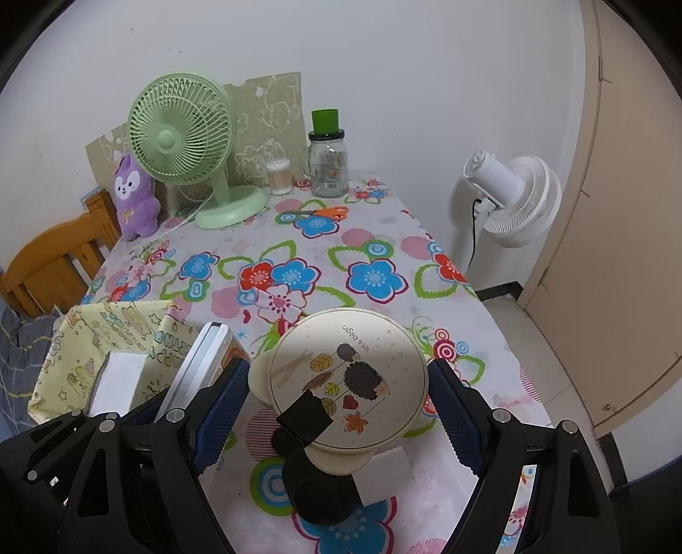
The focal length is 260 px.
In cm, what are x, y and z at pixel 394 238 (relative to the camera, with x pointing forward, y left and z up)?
(41.8, -9.1, 8.8)

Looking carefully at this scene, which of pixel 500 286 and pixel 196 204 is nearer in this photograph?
pixel 196 204

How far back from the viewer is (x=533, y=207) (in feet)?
1.591

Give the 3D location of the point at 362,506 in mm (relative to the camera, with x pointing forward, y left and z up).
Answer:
(163, -20, -177)

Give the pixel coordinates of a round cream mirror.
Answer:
[348,375]

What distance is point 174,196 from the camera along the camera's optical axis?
0.560 metres

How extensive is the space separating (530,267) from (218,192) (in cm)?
137.3

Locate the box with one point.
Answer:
[106, 336]

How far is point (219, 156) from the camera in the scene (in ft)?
1.217

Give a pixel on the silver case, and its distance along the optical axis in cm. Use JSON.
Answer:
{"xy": [196, 366], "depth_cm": 12.5}

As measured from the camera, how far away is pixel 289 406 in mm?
102

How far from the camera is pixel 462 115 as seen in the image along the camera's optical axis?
0.558m

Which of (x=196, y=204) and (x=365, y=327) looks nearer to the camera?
(x=365, y=327)

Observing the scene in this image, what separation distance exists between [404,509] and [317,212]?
480mm

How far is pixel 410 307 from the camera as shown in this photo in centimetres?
31.3

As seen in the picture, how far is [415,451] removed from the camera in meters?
0.194

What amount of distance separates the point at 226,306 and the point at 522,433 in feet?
1.115

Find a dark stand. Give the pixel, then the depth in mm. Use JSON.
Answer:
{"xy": [320, 489], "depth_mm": 153}

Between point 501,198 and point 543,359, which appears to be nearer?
point 501,198

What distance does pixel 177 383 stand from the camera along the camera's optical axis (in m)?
0.117

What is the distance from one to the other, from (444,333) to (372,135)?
0.539 m
